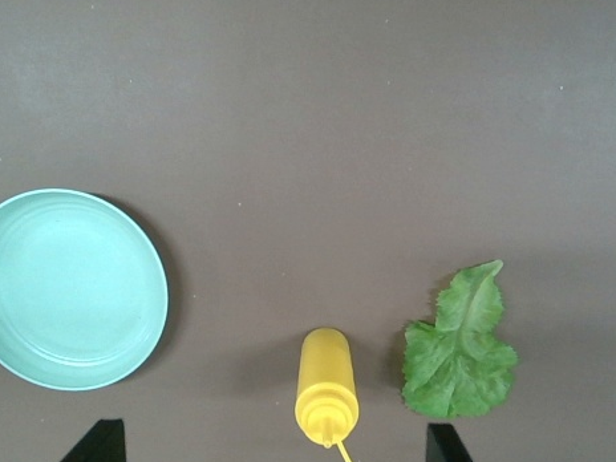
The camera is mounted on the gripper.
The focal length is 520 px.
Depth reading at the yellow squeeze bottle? 37.2 centimeters.
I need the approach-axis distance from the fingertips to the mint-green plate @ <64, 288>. 34.3 centimeters.
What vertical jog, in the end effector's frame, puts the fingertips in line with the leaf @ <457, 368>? Down by 9.9 centimeters.
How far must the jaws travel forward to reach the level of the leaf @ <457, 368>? 33.2 centimeters.
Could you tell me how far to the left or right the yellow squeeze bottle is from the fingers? Right by 2.2 centimeters.
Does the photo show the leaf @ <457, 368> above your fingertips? Yes.
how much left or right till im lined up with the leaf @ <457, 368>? Right by 15.6 centimeters.
